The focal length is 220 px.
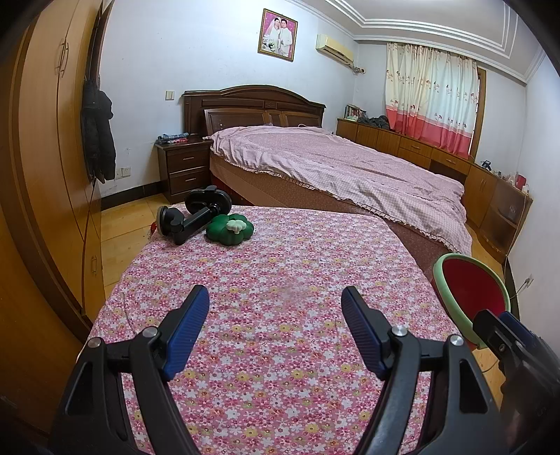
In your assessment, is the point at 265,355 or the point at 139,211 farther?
the point at 139,211

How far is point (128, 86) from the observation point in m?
1.191

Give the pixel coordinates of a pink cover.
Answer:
(333, 164)

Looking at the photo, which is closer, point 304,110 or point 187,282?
point 187,282

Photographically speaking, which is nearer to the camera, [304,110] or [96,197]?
[96,197]

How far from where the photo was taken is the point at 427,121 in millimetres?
2387

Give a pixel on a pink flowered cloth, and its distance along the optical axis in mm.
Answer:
[280,280], 336 mm

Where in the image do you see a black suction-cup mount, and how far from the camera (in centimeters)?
(192, 219), 39.8 centimeters

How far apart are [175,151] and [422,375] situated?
6.155 ft

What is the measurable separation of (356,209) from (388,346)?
0.923 metres

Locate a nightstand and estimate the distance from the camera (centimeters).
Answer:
(184,164), 162.6 centimeters

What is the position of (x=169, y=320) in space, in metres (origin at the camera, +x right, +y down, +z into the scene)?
(-0.046, 0.038, 0.078)

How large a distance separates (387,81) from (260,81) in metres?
2.130

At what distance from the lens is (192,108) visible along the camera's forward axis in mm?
1696

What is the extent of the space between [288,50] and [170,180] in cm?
213.9

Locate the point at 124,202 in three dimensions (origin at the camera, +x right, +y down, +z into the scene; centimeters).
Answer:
(-145.7, -27.7, 166.7)

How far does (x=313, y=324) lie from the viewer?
0.267 meters

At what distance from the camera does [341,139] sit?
8.068 feet

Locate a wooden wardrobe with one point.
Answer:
(46, 157)

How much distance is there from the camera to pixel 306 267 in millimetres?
370

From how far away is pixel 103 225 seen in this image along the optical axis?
133.9 centimetres

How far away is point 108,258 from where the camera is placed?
1058mm

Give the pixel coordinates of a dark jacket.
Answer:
(98,133)
